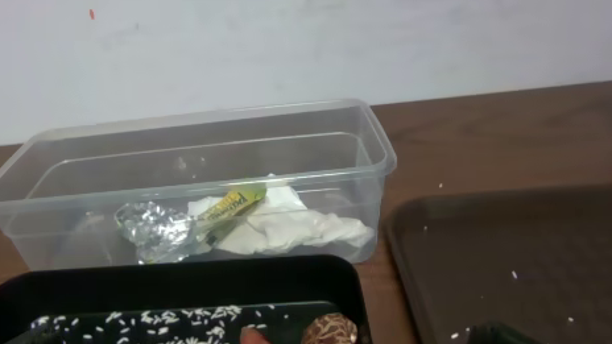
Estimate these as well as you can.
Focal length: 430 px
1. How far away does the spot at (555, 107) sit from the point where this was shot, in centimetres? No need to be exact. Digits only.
60
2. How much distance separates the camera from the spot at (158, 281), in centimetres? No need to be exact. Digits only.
31
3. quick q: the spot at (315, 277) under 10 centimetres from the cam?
no
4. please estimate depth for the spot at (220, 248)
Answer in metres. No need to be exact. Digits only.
0.33
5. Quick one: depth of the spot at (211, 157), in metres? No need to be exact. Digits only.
0.43
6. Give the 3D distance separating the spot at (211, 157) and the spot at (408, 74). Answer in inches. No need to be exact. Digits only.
13
